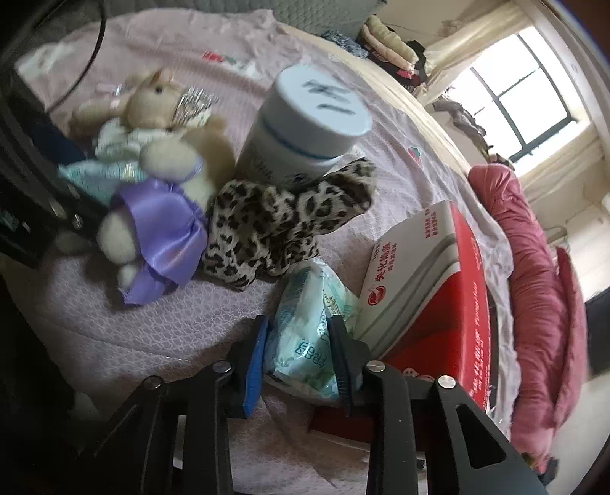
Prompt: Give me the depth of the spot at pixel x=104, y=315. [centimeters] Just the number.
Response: 7.9

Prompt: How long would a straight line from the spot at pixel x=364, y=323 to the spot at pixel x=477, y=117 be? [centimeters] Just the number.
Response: 380.6

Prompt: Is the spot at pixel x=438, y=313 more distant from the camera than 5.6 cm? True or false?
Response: True.

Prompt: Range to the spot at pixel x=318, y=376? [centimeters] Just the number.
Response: 9.6

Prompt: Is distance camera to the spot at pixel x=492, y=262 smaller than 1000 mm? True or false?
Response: True.

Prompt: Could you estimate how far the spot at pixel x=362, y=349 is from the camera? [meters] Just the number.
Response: 0.090

